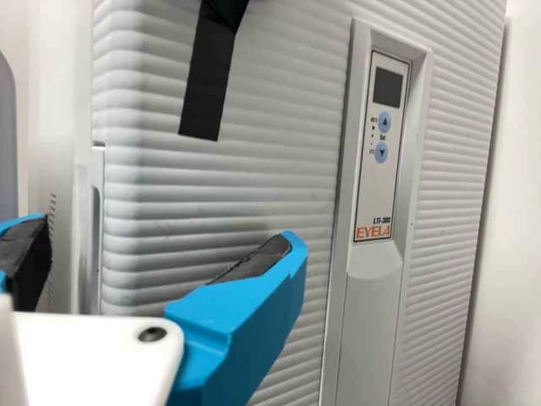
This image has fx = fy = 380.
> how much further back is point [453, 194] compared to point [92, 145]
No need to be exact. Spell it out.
nine centimetres
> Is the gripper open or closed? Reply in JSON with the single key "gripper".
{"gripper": "open"}
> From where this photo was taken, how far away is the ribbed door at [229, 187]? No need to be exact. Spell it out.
fourteen centimetres
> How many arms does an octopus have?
Eight arms
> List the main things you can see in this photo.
Ribbed appliance door, control panel, black tape, blue gripper fingers
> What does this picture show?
A gripper with blue fingers is in front of a pale, ribbed appliance that has a small control panel on its front.
